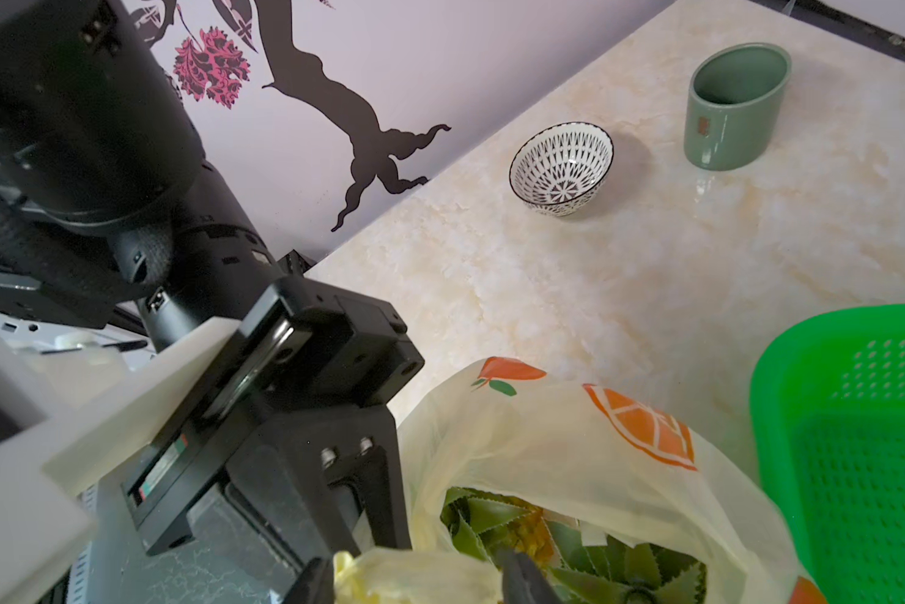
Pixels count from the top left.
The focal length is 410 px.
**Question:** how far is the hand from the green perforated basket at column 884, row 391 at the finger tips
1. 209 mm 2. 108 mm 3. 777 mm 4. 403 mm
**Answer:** 4

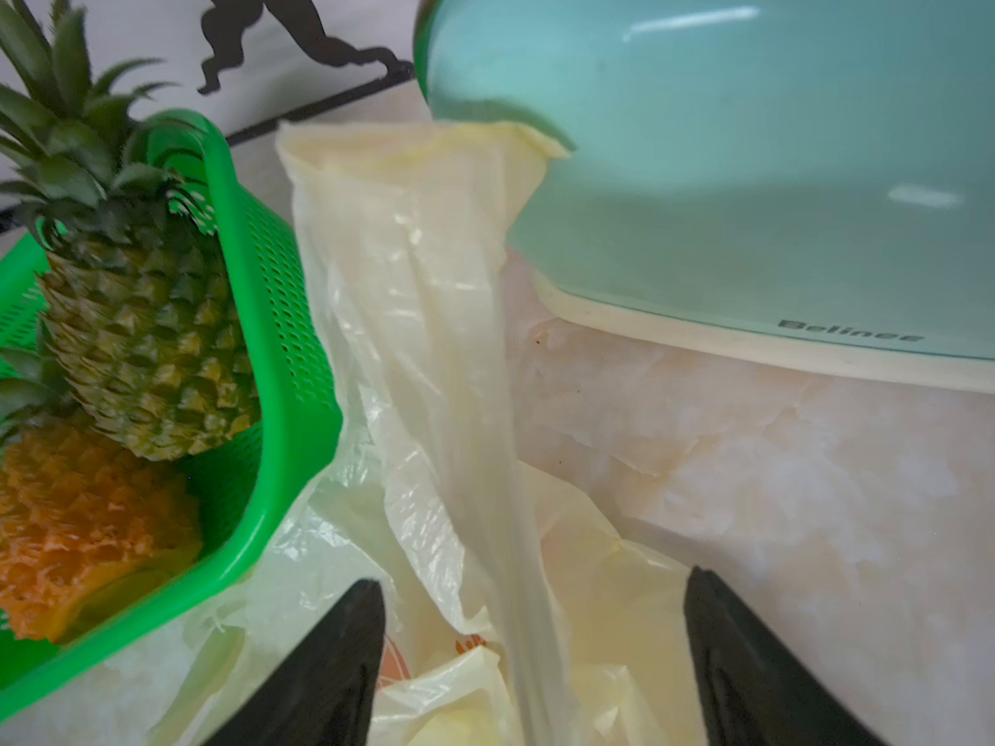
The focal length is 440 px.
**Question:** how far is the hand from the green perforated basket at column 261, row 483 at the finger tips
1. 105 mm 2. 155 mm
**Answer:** 2

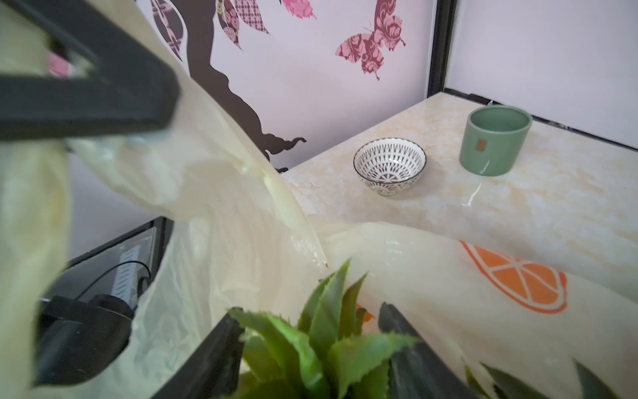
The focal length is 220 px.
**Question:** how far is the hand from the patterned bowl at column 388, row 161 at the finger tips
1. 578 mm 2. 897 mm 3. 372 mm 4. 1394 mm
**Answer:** 3

